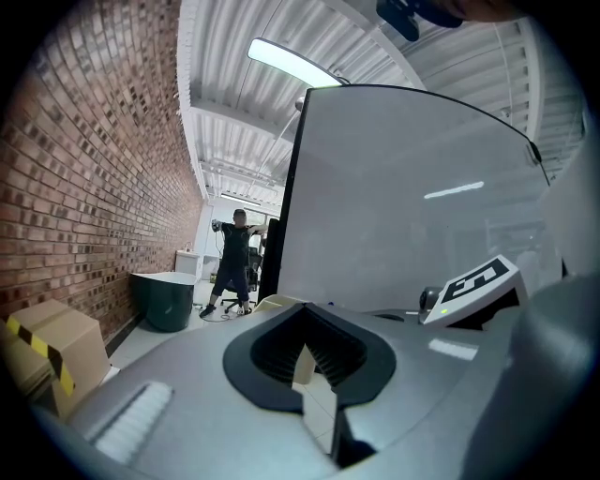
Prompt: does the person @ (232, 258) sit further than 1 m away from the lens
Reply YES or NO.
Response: YES

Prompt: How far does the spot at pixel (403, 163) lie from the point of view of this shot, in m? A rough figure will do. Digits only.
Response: 0.27

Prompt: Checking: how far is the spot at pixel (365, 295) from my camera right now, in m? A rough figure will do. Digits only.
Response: 0.25

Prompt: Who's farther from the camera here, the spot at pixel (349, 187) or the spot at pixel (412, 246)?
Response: spot at pixel (349, 187)

